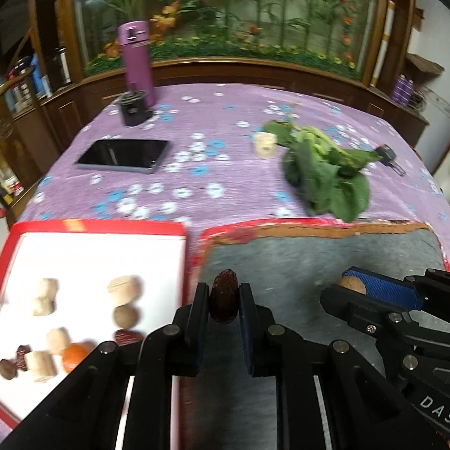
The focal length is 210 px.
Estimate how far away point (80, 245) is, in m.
0.207
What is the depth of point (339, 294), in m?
0.105
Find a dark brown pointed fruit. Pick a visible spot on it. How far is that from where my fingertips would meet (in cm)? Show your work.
Where the fingertips would meet: pixel (223, 289), depth ~ 13.1 cm
Dark brown pointed fruit: pixel (223, 300), depth ~ 11.4 cm
Ahead = object depth - fingertip depth = 11.4 - 13.1 = -1.7 cm
Right of the fingertips ~ 0.0 cm
Down from the fingertips ~ 0.2 cm
Total distance = sqrt(ahead**2 + right**2 + down**2) = sqrt((-1.7)**2 + 0.0**2 + 0.2**2) = 1.7 cm
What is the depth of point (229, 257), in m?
0.199
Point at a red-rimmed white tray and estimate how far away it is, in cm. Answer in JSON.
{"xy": [98, 227], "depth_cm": 20.4}
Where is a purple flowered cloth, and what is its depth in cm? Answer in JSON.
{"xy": [226, 166], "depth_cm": 28.8}
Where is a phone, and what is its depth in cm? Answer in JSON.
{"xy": [124, 160], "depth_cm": 28.5}
